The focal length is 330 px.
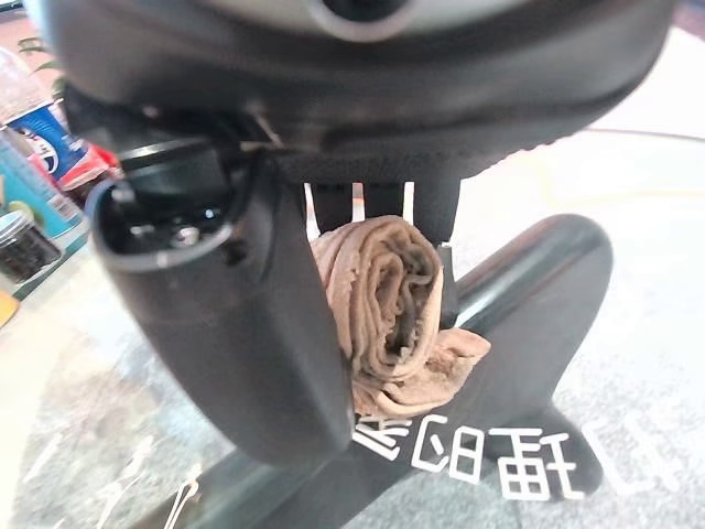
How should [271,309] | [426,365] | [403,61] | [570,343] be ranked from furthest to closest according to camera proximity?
[570,343], [426,365], [271,309], [403,61]

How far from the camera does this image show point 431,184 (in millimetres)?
98

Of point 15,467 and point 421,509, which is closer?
point 421,509

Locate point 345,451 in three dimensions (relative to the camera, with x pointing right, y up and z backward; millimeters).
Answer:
(-2, -69, -131)

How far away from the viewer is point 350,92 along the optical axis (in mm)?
48

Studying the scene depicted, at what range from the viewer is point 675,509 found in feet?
0.320

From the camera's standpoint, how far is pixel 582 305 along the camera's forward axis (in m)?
0.150

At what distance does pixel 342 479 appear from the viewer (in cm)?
13.0

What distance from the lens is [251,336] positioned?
0.066 meters

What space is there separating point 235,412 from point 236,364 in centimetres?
1.6

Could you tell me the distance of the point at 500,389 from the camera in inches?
5.36

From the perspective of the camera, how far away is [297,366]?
0.075 m

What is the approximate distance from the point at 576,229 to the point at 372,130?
0.444ft

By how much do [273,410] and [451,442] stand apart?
80mm

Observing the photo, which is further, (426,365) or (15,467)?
(15,467)

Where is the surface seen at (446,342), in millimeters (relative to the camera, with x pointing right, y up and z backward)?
(32, -22, -112)

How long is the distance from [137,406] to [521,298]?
241mm

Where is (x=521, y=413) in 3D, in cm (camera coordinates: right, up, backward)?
(6.6, -5.4, -12.9)

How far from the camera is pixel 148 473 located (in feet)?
0.601

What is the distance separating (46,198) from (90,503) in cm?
43.8

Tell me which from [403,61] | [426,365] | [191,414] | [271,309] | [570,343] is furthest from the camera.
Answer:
[191,414]

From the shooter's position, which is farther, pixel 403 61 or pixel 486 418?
pixel 486 418

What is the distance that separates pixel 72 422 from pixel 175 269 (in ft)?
0.856
